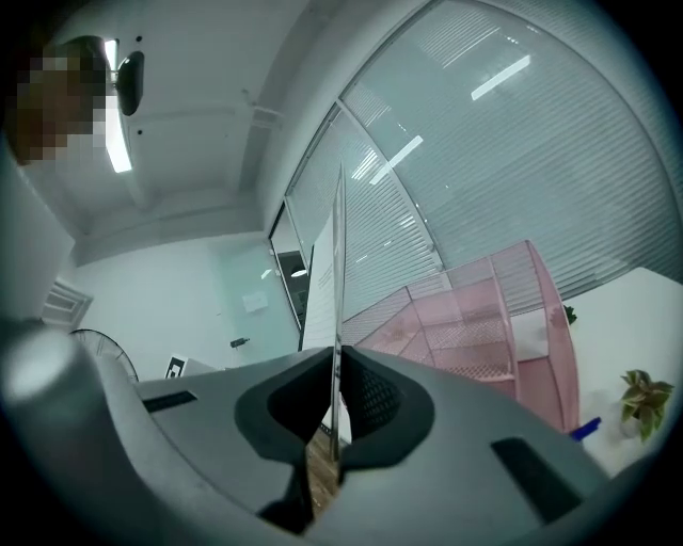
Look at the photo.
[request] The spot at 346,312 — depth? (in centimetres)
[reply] Around 118.6 centimetres.
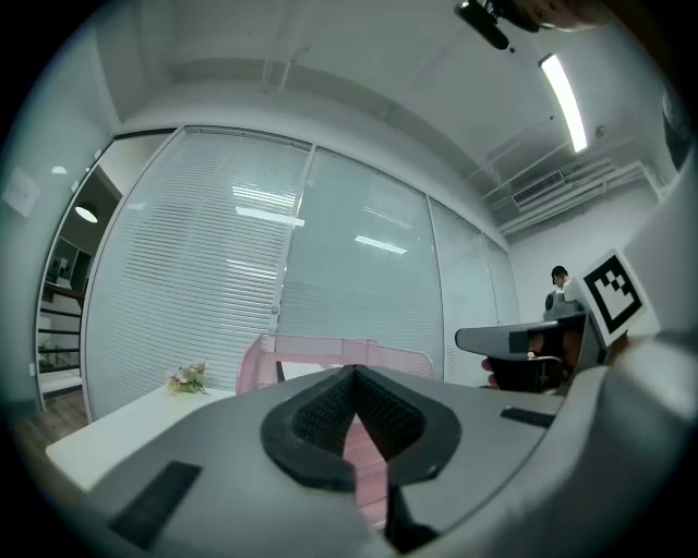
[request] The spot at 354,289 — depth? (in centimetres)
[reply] Around 85.4 centimetres.
